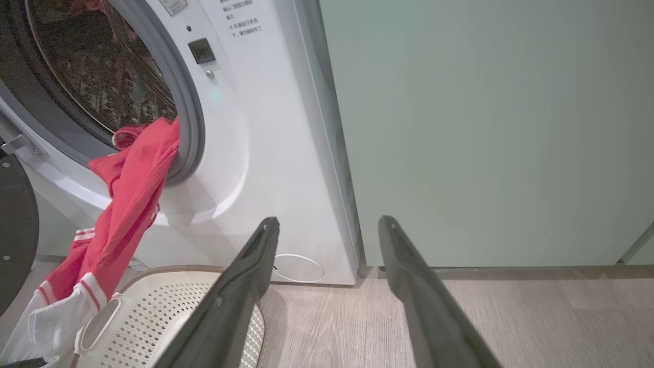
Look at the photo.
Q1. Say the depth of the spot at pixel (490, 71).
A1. 23.6 centimeters

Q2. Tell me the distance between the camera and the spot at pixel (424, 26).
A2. 22.0 centimeters

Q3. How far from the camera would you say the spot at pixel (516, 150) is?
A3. 28.8 centimeters

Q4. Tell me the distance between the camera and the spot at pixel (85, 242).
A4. 34.5 centimeters

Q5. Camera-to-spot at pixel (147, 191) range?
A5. 34.6 centimeters

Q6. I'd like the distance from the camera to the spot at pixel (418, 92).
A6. 25.9 centimeters

